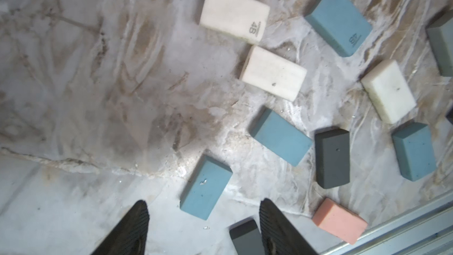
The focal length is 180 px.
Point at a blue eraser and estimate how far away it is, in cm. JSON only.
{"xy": [206, 187], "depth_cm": 14.0}
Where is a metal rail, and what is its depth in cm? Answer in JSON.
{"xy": [409, 231], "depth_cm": 18.3}
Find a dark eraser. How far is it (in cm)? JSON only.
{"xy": [245, 241], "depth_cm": 15.4}
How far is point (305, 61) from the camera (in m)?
0.14
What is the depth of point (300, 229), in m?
0.17
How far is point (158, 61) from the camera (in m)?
0.13
